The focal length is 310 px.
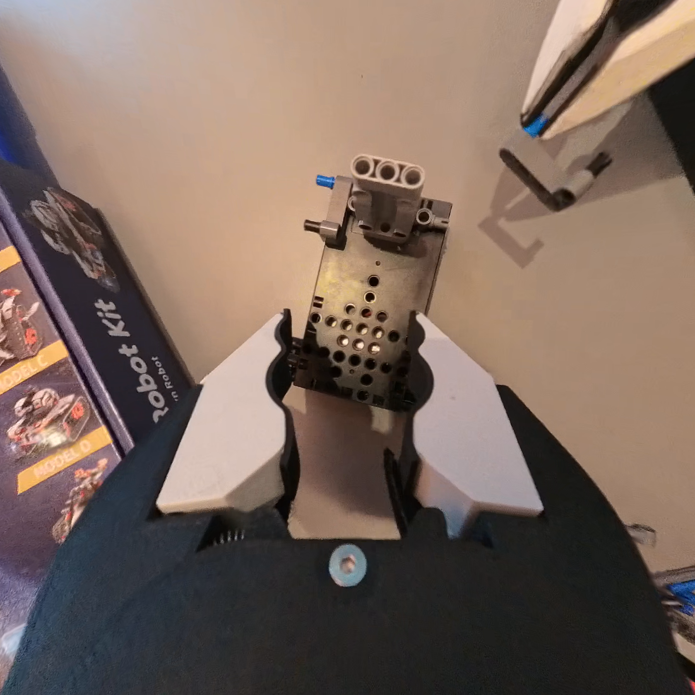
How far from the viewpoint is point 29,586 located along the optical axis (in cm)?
13.8

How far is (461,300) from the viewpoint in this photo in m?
0.173

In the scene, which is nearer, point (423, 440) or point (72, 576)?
point (72, 576)

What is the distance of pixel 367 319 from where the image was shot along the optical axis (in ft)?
0.501

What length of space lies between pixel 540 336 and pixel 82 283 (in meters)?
0.236

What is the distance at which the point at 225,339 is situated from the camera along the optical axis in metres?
0.189

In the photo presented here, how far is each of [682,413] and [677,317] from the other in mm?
50

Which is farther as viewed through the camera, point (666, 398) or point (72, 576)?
point (666, 398)

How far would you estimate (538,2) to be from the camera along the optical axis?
0.538 feet

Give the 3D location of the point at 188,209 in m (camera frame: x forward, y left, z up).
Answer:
(0.190, 0.096, 0.084)

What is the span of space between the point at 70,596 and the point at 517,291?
19.4cm

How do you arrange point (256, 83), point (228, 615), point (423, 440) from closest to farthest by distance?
point (228, 615) → point (423, 440) → point (256, 83)

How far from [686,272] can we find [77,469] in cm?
30.6

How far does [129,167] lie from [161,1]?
99 mm

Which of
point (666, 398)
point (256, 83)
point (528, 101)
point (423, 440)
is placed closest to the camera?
point (423, 440)

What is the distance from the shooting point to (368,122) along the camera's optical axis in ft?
0.578

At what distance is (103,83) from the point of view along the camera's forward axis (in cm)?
19.4

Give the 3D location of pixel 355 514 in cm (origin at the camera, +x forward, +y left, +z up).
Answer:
(18.2, -0.5, -9.8)

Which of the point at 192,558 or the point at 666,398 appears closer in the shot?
the point at 192,558

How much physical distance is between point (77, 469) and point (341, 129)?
0.214m

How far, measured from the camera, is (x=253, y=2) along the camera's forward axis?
182 millimetres

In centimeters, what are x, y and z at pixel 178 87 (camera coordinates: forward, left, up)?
(18.9, 10.1, 15.6)

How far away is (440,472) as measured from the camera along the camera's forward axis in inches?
2.62
